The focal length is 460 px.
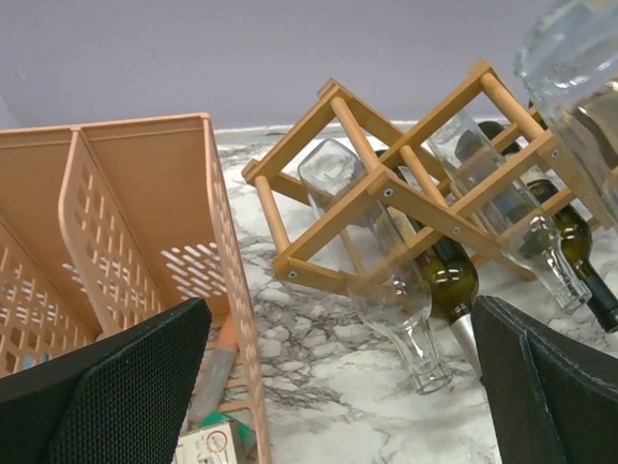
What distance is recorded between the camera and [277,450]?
0.440 metres

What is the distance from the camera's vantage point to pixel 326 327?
522mm

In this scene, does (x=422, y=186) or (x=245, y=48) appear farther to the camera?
(x=245, y=48)

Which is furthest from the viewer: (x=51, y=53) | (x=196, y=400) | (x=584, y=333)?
(x=51, y=53)

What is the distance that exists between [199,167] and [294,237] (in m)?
0.258

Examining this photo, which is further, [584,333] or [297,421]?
[584,333]

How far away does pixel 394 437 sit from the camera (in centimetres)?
44.2

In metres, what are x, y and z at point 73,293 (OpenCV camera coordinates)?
(-0.211, 0.055, 0.441)

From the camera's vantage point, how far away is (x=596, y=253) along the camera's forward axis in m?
0.576

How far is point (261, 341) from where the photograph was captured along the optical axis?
0.513 metres

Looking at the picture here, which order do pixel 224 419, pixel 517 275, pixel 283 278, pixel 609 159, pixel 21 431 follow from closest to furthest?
pixel 21 431 < pixel 609 159 < pixel 283 278 < pixel 224 419 < pixel 517 275

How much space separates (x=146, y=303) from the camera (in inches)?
16.07

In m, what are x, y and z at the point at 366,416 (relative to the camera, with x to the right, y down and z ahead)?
(0.058, 0.185, 0.456)

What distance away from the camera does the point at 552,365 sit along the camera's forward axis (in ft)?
0.281

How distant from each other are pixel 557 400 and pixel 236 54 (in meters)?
0.652

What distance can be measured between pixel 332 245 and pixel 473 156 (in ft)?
0.644

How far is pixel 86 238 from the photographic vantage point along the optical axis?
0.296 meters

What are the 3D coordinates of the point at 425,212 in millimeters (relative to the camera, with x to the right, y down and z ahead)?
(95, -16, 369)

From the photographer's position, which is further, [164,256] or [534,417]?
[164,256]

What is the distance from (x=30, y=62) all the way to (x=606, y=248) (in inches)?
31.48

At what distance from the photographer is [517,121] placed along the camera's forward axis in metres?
0.392

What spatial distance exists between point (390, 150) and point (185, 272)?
0.235 meters

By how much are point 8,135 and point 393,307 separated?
281mm
